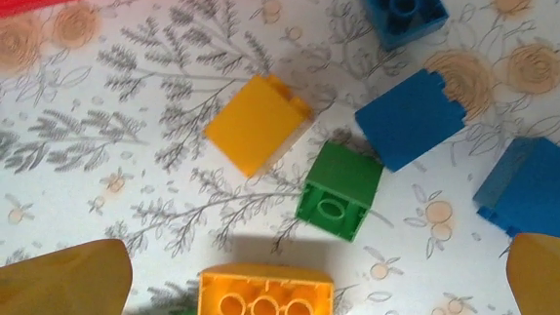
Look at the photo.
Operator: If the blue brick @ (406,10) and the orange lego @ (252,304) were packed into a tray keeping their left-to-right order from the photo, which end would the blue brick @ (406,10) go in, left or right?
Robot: right
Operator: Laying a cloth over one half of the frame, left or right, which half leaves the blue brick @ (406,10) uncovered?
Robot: left
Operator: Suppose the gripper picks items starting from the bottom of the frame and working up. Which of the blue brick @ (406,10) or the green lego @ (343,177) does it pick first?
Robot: the green lego
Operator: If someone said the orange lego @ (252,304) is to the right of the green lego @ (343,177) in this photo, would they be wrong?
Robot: yes
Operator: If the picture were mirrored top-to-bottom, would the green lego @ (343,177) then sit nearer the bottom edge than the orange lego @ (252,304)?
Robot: yes
